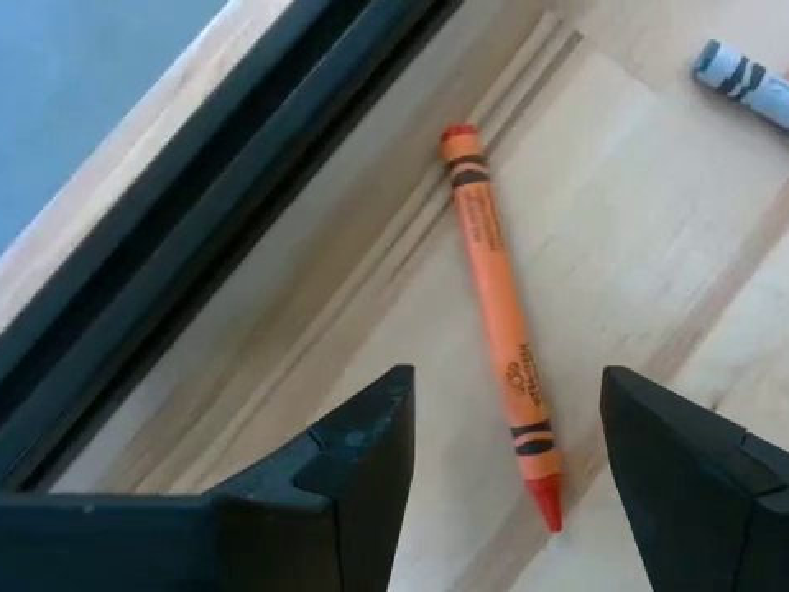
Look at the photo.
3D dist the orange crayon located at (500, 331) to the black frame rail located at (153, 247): 7 cm.
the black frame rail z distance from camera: 10 cm.
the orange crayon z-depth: 11 cm.
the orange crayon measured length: 9 cm.
